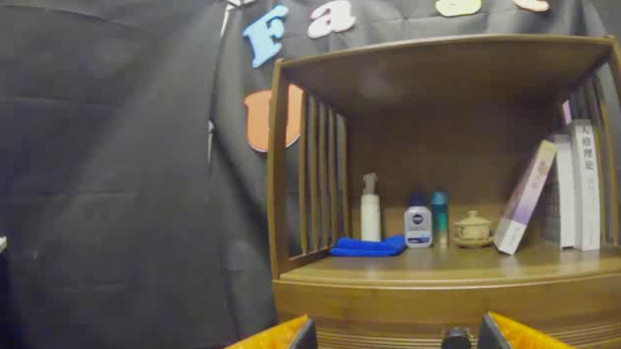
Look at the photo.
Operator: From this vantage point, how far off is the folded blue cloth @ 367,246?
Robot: It's 0.602 metres away.
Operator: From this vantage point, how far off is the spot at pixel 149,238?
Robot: It's 1.032 metres away.
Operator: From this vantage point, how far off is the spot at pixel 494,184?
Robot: It's 0.644 metres away.
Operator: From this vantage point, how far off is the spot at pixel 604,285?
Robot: It's 0.245 metres away.
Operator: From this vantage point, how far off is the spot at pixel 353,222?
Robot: It's 0.778 metres away.
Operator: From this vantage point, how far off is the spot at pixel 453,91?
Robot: It's 0.592 metres away.
